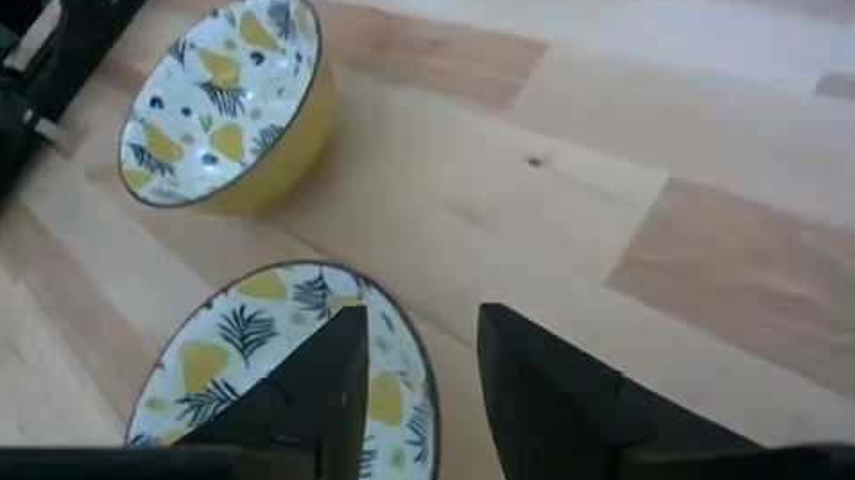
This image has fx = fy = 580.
the mid-table bowl located at (x=228, y=99) lateral offset:
Left by 3.6 inches.
